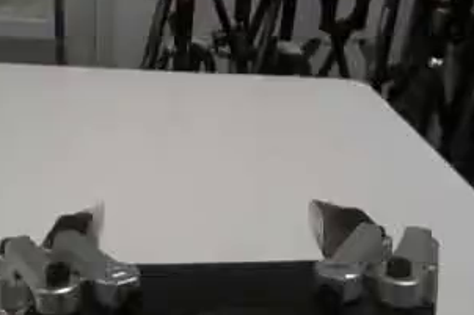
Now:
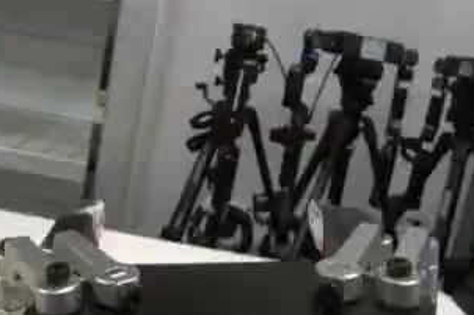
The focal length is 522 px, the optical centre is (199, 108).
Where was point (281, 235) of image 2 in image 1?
[241, 64]
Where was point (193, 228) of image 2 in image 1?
[162, 67]
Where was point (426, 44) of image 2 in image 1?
out of view
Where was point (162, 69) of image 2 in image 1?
out of view
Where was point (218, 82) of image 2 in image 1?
out of view
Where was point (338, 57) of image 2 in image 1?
out of view
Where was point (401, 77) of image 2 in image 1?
out of view
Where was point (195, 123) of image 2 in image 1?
out of view
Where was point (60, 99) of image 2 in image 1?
out of view
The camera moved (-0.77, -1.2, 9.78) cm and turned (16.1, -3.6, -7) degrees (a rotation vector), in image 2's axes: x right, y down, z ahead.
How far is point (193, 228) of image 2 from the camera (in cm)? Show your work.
Match in image 1: (162, 67)
Lens distortion: small
Without the rotation = (162, 67) rotated by (-16.1, 3.6, 7) degrees = (191, 213)
Parallax in y = 213 - 228 = -15 px
Pixels from centre = 213 - 108 = 105 px
Depth = (focal length · move down - pixels from centre · move ahead) / parallax = (522 · (-1.2) - 105 · 9.78) / (-15) = (-626.4 - 1026.9) / (-15) = -1653.3 / (-15) = 110.2 cm
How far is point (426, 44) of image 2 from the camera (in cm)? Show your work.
Match in image 1: out of view, so can't triangulate
Estimated depth ≈ 154.3 cm
